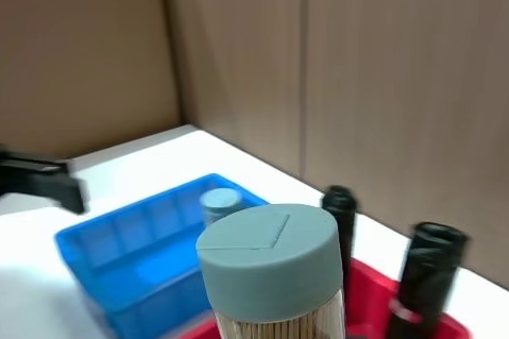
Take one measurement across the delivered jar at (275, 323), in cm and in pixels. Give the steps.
Physical size ≈ 4.0 cm
Endpoints: (220, 331), (343, 315)
Size in the image = √((343 - 220)² + (331 - 315)²) = 124 px
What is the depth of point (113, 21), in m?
0.78
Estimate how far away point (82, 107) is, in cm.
81.2
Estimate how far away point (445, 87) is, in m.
0.48
